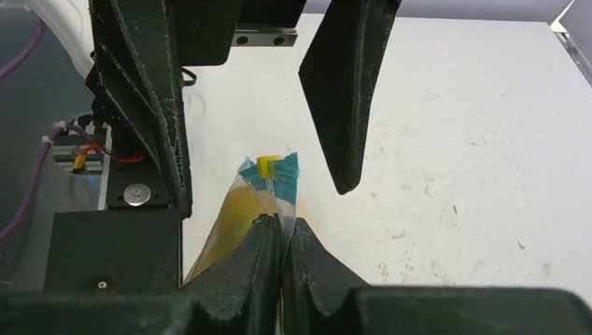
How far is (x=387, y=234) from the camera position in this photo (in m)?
0.495

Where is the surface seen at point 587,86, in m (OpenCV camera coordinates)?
(0.516, -0.144, 0.722)

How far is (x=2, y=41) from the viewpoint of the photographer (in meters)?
0.566

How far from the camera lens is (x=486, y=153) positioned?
1.951 ft

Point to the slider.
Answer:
(268, 163)

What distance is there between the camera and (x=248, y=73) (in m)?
0.611

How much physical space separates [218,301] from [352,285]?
0.093 feet

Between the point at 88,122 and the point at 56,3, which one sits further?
the point at 88,122

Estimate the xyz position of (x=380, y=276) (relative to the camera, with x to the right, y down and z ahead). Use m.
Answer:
(0.097, 0.125, 0.463)

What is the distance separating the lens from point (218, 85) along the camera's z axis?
58.7 centimetres

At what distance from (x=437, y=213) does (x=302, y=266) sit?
46.6cm

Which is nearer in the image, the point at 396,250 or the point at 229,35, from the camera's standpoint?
the point at 229,35

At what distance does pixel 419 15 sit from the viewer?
77.7 cm

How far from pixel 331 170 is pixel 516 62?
2.234 feet

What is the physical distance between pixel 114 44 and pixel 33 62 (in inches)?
19.75

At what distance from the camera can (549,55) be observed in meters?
0.756

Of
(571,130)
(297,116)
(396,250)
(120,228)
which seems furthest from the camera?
(571,130)

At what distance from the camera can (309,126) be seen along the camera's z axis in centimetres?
57.2
